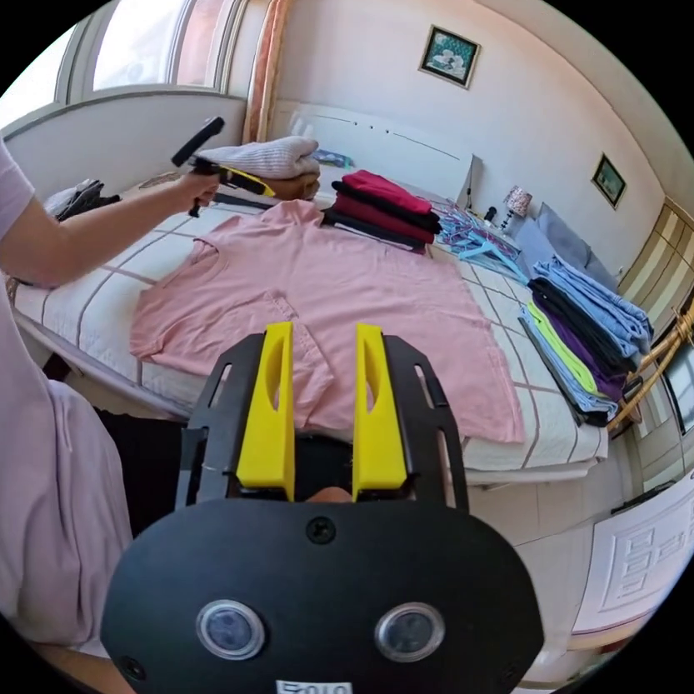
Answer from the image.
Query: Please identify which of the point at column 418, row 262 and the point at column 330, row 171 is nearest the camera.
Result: The closer one is the point at column 418, row 262.
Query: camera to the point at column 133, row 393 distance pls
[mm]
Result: I'd say 339 mm.
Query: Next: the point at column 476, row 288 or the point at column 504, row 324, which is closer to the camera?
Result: Closer: the point at column 504, row 324
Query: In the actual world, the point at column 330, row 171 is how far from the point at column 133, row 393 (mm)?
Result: Roughly 1807 mm.
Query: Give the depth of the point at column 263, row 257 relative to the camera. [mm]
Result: 483 mm or so.
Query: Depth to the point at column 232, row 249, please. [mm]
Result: Depth: 478 mm.
